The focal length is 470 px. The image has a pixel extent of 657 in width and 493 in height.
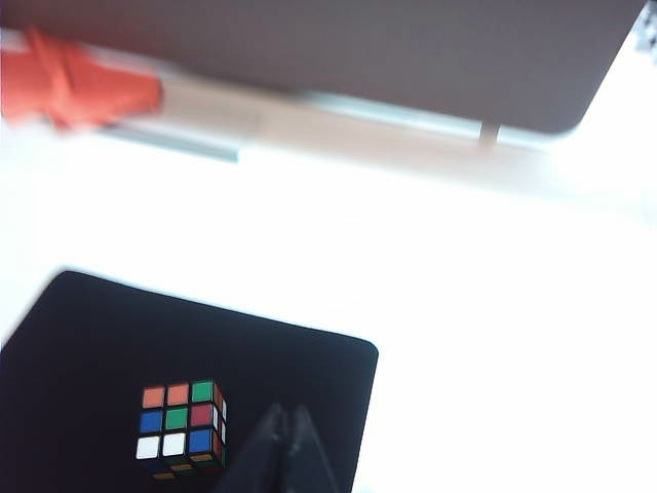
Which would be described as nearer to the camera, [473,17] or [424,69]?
[473,17]

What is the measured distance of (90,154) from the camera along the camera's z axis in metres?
0.620

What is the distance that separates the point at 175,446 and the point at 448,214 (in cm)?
38.5

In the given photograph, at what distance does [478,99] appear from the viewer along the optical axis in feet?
1.922

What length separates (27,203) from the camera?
1.868 ft

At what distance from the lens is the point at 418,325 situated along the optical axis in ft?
1.571

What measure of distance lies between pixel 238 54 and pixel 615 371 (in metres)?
0.580

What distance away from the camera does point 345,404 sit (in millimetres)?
428

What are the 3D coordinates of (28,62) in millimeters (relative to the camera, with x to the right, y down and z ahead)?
(-465, -278, 709)

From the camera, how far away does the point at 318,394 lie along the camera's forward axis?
1.420 ft

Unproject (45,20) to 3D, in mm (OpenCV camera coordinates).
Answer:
(-421, -328, 680)

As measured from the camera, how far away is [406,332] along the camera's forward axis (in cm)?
47.4

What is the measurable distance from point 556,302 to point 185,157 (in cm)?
48.3

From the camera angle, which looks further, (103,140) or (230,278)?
(103,140)

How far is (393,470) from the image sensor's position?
398 millimetres

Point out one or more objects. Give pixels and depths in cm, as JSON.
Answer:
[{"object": "cube", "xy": [183, 423], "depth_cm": 36.0}]

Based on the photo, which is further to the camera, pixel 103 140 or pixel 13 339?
pixel 103 140

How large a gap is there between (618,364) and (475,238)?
189 millimetres
